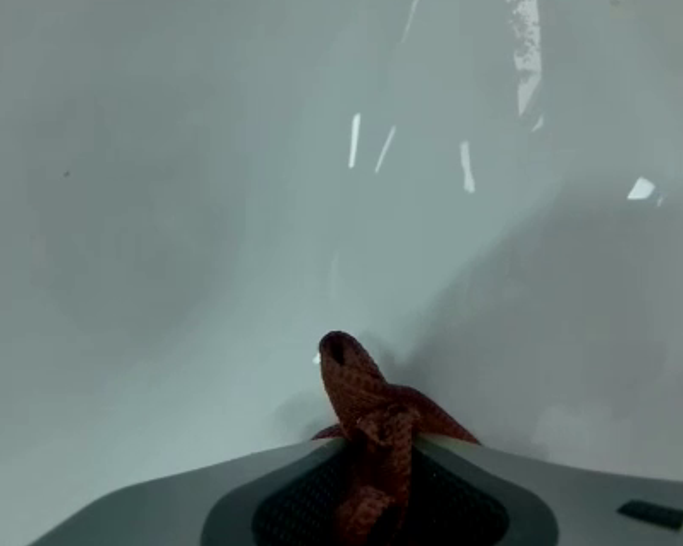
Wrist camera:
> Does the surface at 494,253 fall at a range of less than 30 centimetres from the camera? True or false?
true
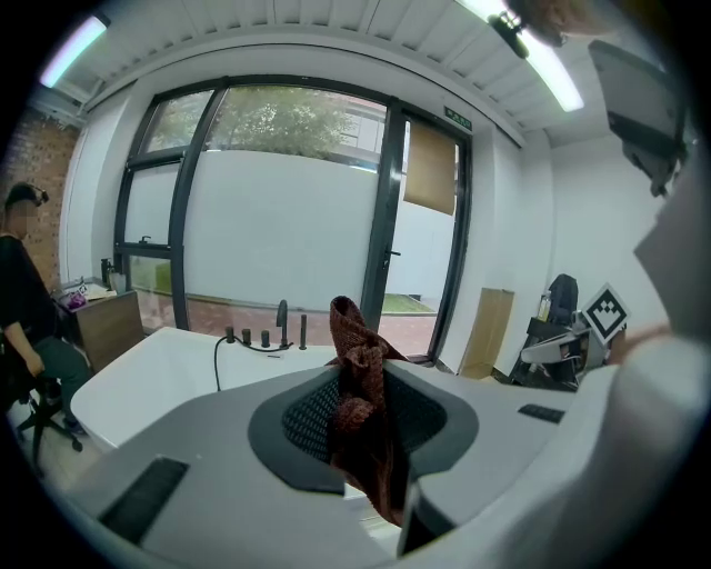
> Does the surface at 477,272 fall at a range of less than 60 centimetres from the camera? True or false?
false
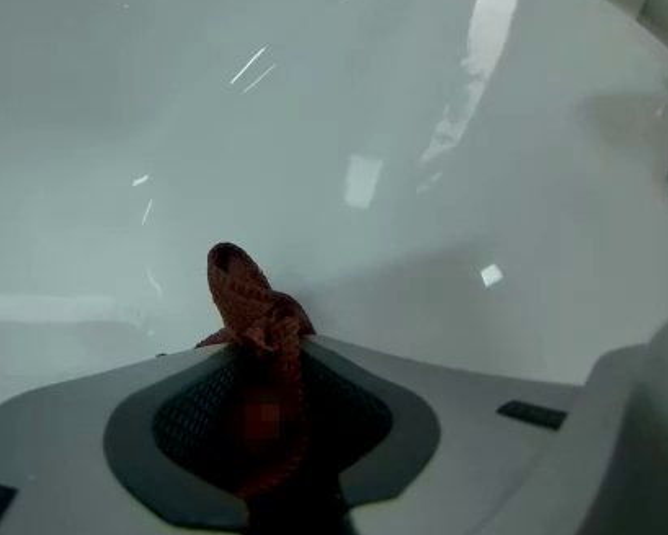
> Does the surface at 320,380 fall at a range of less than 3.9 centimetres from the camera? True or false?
false
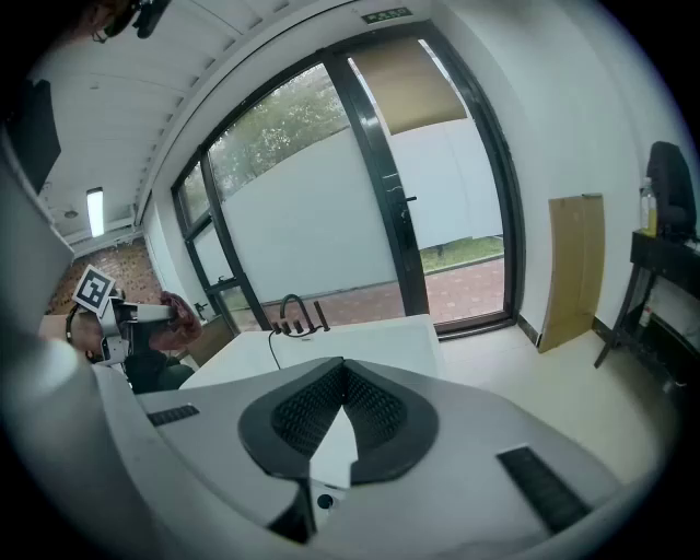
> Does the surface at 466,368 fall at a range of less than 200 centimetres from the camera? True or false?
true
